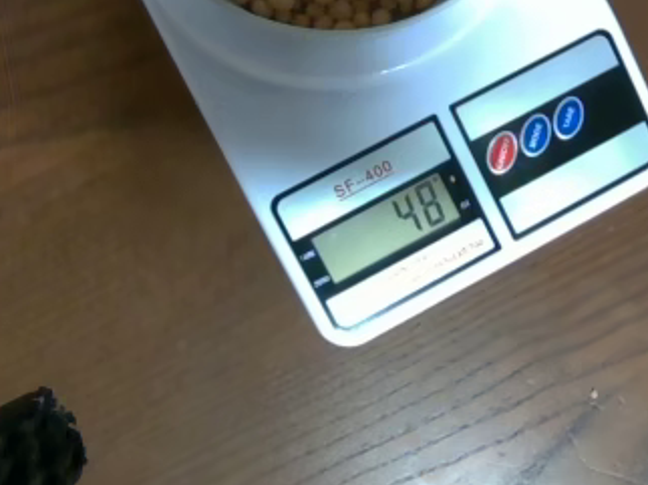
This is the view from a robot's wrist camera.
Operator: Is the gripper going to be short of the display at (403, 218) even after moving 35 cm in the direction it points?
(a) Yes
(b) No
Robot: (b) No
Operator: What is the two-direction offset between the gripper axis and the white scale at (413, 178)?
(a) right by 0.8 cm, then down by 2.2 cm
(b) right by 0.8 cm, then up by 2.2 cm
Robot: (a) right by 0.8 cm, then down by 2.2 cm
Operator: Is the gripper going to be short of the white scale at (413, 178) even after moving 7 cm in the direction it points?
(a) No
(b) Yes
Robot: (b) Yes
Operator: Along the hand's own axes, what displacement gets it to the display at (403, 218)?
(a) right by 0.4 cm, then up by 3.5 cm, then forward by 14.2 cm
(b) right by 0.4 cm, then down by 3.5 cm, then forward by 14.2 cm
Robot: (b) right by 0.4 cm, then down by 3.5 cm, then forward by 14.2 cm
